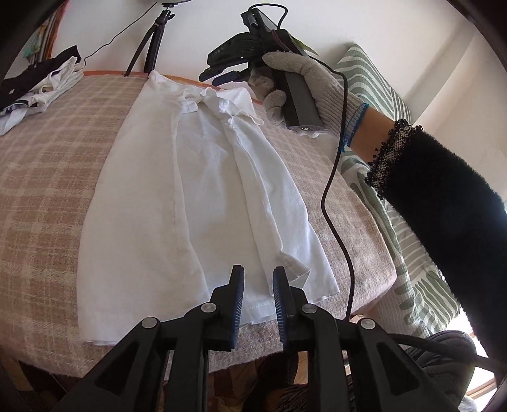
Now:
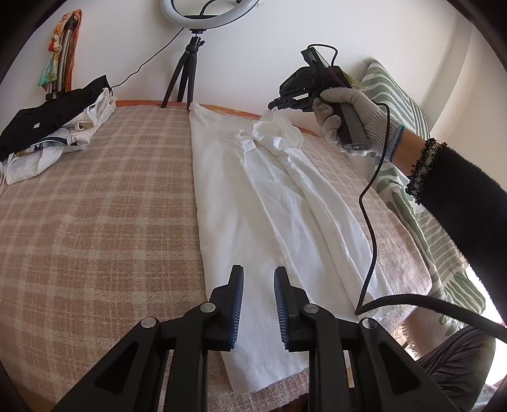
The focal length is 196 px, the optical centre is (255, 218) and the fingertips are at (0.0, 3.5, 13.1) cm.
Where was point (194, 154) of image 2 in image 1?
[129, 111]
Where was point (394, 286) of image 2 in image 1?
[340, 267]
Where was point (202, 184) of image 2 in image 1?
[122, 134]
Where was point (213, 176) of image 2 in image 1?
[135, 128]
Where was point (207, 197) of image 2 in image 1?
[119, 145]
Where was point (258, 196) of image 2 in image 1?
[173, 147]
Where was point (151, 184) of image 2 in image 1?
[82, 135]
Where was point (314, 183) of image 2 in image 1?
[252, 144]
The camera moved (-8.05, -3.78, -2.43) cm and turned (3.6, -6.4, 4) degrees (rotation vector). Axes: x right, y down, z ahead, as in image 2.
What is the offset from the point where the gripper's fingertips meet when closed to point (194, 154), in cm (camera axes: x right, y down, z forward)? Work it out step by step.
In image 1: (129, 111)
Lens distortion: too large to triangulate
Depth by eye ~ 26.7 cm
Right of the camera ~ -9.0 cm
Down from the camera ~ -9.4 cm
From the fingertips = (right, down, depth) - fingertips = (-9.0, -9.4, 26.7) - (0.0, 3.5, 13.1) = (-9.0, -12.9, 13.6) cm
Would closing now pinch that exact spot? no
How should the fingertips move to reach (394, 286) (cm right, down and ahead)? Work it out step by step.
In image 1: (340, 267)
Lens distortion: too large to triangulate
Depth by eye ~ 23.7 cm
Right of the camera ~ 21.9 cm
Down from the camera ~ 10.7 cm
From the fingertips = (right, down, depth) - fingertips = (21.9, 10.7, 23.7) - (0.0, 3.5, 13.1) = (21.9, 7.2, 10.6) cm
Would closing now pinch that exact spot? no
